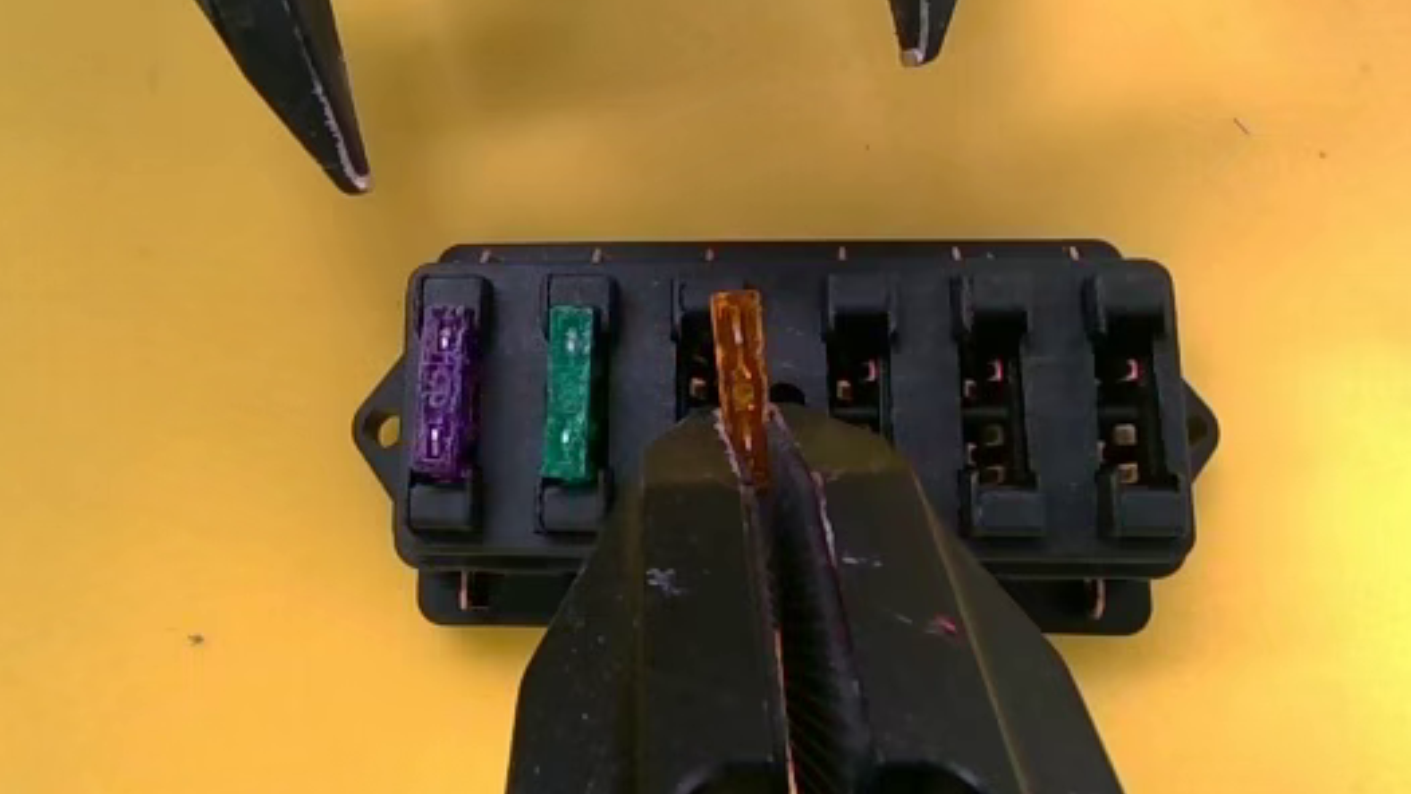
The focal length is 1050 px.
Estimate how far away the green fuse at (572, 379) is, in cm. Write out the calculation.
Physical size ~ 1.9 cm
Endpoints: (568, 480), (576, 306)
Apparent size = sqrt((576 - 568)**2 + (480 - 306)**2) = 174 px
Depth = focal length * physical size / apparent size = 1050 * 1.9 / 174 = 11.5 cm
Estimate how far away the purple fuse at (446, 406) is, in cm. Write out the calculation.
Physical size ~ 2.0 cm
Endpoints: (440, 481), (454, 307)
Apparent size = sqrt((454 - 440)**2 + (481 - 307)**2) = 175 px
Depth = focal length * physical size / apparent size = 1050 * 2.0 / 175 = 12.0 cm
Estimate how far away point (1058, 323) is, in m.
0.117
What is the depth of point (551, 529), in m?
0.115
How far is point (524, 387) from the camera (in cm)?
12.1
